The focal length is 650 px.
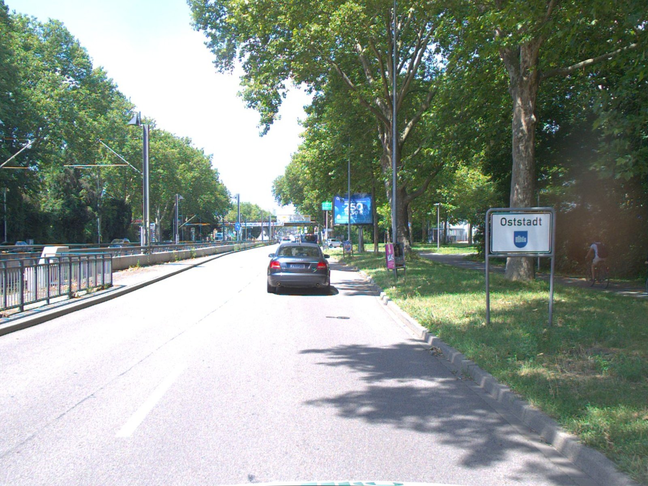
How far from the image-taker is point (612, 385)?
601 centimetres

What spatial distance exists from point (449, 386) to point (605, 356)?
1.88 metres

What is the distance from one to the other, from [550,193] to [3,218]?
4922cm

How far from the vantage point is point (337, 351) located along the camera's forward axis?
9.20 meters

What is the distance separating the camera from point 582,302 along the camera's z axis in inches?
569

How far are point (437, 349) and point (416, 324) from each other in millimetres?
2241

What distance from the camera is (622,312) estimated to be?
1231 cm

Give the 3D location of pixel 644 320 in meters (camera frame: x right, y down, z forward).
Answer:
(5.50, 1.27, 11.28)

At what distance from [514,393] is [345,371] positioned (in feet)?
7.14

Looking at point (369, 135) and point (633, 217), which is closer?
point (633, 217)

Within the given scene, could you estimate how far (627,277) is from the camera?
31.6 metres

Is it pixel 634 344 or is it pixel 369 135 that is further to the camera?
pixel 369 135

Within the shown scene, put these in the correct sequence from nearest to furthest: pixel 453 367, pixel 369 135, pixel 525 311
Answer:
pixel 453 367, pixel 525 311, pixel 369 135

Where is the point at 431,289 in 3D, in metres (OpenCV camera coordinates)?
(2.89, 1.19, 17.54)

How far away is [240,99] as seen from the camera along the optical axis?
32066 mm

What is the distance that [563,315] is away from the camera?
11.3m

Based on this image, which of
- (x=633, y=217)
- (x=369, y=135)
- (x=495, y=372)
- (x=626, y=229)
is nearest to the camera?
(x=495, y=372)

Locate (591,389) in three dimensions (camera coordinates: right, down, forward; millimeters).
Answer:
(2459, 1289, 6053)

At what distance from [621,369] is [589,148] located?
34.2 meters

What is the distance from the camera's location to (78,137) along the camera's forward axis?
62.4 meters

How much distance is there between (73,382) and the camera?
7131mm

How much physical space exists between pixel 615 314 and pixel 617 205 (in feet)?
56.6

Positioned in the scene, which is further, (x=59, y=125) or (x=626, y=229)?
(x=59, y=125)
